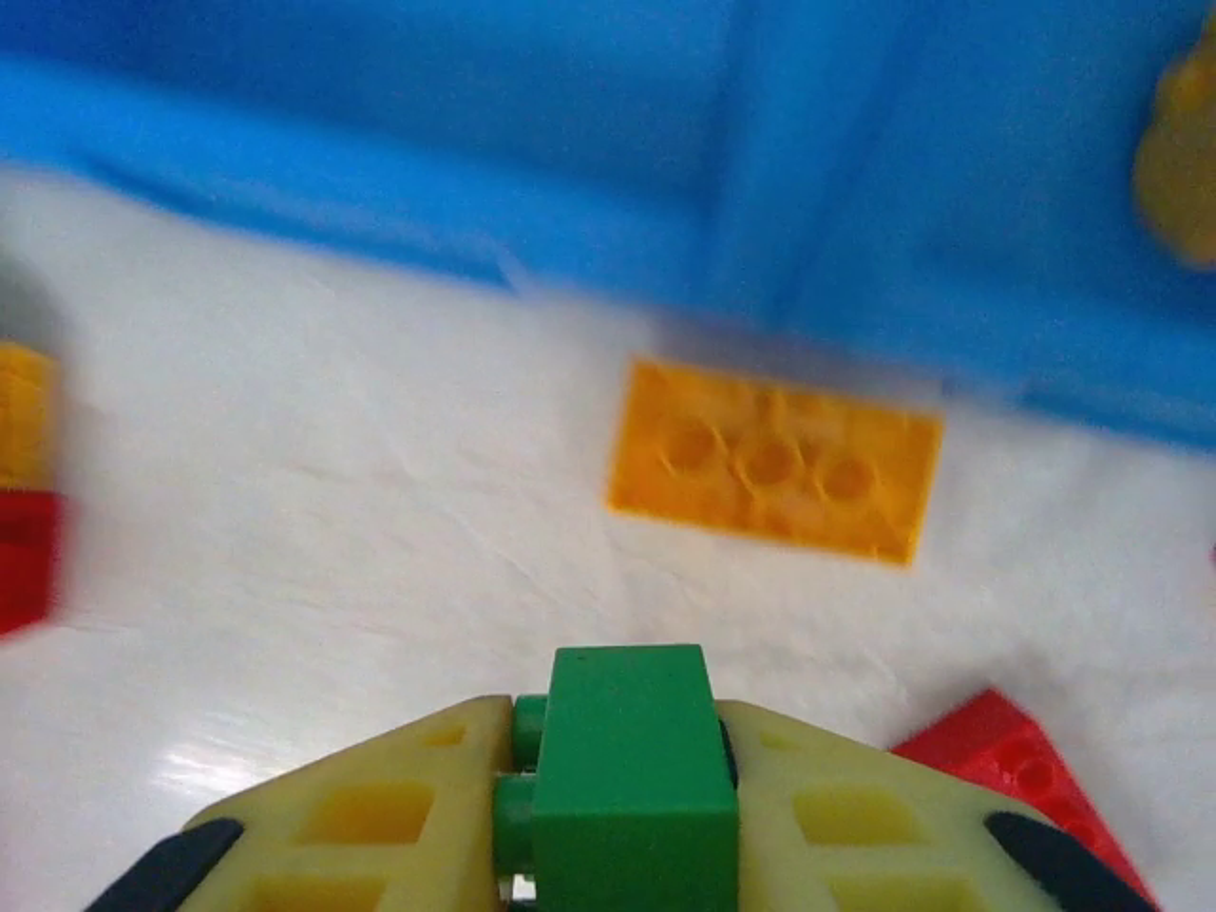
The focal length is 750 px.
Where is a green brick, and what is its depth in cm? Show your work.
Pixel: (635, 806)
Endpoints: (536, 779), (728, 779)
Apparent span = 728 - 536 = 192 px
Physical span: about 1.8 cm
Depth = focal length * physical span / apparent span = 750 * 1.8 / 192 = 7.0 cm
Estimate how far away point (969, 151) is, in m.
0.16
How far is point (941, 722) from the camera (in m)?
0.17
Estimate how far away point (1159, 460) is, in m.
0.17
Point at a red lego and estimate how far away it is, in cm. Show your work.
Pixel: (31, 513)
Endpoints: (30, 493), (30, 624)
Apparent span = 624 - 493 = 131 px
Physical span: about 3.1 cm
Depth = focal length * physical span / apparent span = 750 * 3.1 / 131 = 17.7 cm
